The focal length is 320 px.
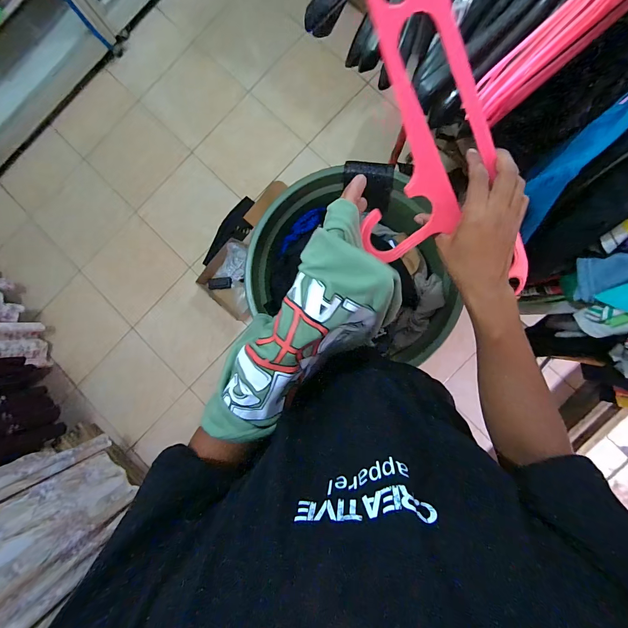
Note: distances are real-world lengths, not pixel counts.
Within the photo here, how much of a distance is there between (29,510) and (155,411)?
32.54 inches

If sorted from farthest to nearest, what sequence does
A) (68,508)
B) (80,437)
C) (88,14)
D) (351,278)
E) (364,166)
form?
(88,14)
(80,437)
(68,508)
(364,166)
(351,278)

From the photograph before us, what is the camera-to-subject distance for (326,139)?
1533mm

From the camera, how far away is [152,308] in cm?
155.7

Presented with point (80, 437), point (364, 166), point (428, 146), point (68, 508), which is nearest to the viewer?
point (428, 146)

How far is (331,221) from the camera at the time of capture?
0.312m

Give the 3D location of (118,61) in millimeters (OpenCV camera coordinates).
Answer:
(-1090, -1404, 1781)

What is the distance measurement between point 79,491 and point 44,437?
38.0cm

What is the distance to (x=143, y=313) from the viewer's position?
5.140 ft

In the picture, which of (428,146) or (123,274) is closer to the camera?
(428,146)

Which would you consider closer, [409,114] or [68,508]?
[409,114]

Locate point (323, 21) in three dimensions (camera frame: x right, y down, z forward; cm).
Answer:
(1.6, -47.6, 52.0)

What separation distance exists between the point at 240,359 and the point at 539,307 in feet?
2.395

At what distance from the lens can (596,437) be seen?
51.85 inches

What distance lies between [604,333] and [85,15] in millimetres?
2421

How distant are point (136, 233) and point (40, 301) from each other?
1.847 feet

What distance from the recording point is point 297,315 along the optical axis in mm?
317

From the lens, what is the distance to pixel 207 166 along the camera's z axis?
1.694 meters

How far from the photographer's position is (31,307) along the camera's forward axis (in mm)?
1476

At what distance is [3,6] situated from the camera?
4.568ft

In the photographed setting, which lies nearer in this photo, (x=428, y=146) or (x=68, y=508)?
(x=428, y=146)

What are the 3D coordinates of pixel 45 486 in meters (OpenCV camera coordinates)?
(-0.842, 0.540, 1.003)

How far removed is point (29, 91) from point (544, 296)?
2429 mm
